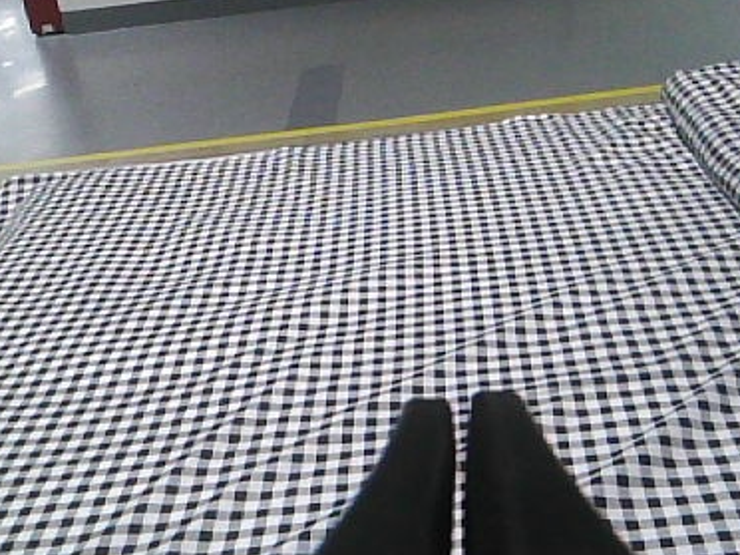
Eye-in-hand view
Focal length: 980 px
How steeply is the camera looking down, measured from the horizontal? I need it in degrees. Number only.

28

